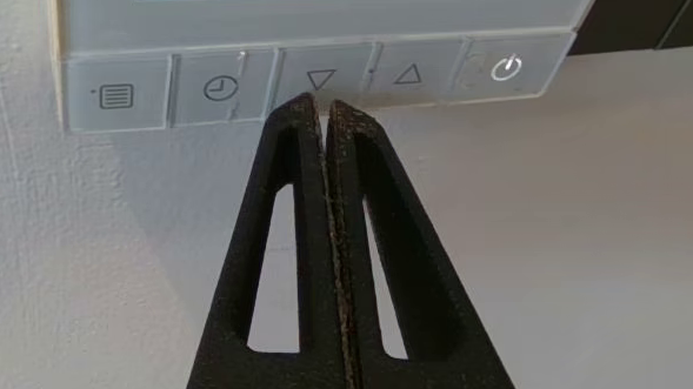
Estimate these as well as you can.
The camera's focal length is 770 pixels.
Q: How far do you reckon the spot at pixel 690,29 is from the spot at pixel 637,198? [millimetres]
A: Estimated: 77 millimetres.
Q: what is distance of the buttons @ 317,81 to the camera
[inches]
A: Maybe 4.6 inches.
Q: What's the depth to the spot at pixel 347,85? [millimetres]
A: The camera is 121 millimetres from the spot at pixel 347,85.
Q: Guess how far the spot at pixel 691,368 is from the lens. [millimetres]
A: About 364 millimetres.
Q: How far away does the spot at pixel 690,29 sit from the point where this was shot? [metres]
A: The spot at pixel 690,29 sits about 0.158 metres away.
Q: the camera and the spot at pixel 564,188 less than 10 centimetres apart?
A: no
